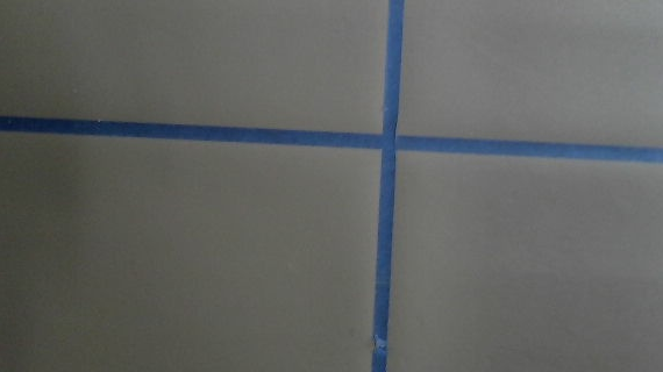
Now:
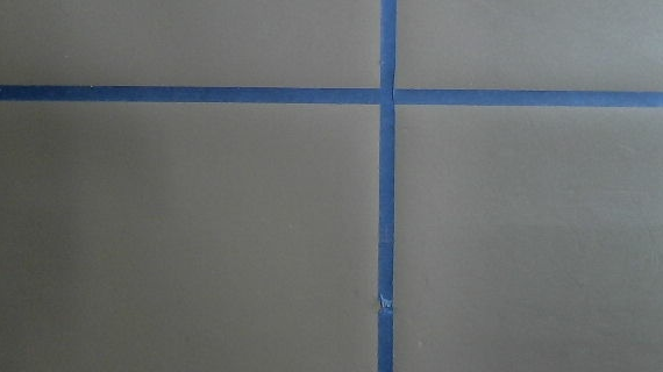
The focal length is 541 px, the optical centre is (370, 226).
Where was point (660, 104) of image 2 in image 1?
[657, 159]
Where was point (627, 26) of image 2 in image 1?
[629, 81]
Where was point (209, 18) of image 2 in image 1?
[217, 58]
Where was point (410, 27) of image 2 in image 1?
[414, 74]
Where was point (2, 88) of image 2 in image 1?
[12, 120]
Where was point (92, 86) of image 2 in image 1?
[100, 121]
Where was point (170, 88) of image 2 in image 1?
[176, 126]
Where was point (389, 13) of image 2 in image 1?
[394, 60]
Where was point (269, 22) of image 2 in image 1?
[276, 65]
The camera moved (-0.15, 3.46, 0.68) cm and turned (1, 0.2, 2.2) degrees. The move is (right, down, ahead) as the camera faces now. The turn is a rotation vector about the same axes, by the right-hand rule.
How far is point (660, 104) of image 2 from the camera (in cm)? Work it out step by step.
Match in image 1: (657, 159)
Lens distortion: small
Without the rotation = (657, 159) rotated by (-1, -0.2, -2.2) degrees = (651, 158)
Parallax in y = 158 - 104 = 54 px
Pixels from centre = 158 - 226 = -68 px
Depth = (focal length * move down - pixels from centre * move ahead) / parallax = (541 * 3.46 - (-68) * 0.68) / 54 = (1871.86 - (-46.24)) / 54 = 1918.1 / 54 = 35.5 cm
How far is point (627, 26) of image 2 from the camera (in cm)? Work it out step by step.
Match in image 1: (629, 81)
Lens distortion: small
Without the rotation = (629, 81) rotated by (-1, -0.2, -2.2) degrees = (620, 82)
Parallax in y = 82 - 26 = 56 px
Pixels from centre = 82 - 226 = -144 px
Depth = (focal length * move down - pixels from centre * move ahead) / parallax = (541 * 3.46 - (-144) * 0.68) / 56 = (1871.86 - (-97.92)) / 56 = 1969.78 / 56 = 35.2 cm
